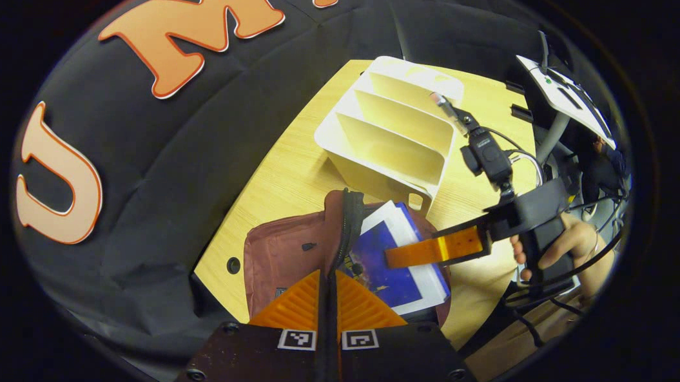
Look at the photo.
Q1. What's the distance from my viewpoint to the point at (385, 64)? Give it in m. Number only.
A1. 0.430

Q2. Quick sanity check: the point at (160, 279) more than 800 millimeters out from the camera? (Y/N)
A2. N

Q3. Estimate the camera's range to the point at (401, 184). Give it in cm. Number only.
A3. 31.2

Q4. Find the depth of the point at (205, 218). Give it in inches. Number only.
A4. 17.8

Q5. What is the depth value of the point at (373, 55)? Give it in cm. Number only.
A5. 86.9

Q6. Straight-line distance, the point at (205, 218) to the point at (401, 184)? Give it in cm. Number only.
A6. 47.3

